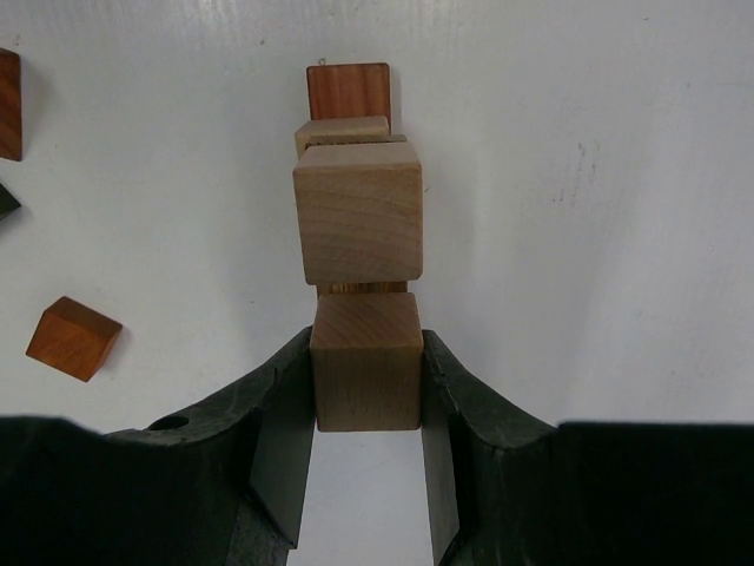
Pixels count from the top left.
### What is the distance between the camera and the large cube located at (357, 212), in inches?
4.3

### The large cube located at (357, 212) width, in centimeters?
2.9

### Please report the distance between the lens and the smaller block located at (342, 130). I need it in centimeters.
14.2

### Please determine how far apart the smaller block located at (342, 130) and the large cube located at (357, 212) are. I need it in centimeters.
4.6

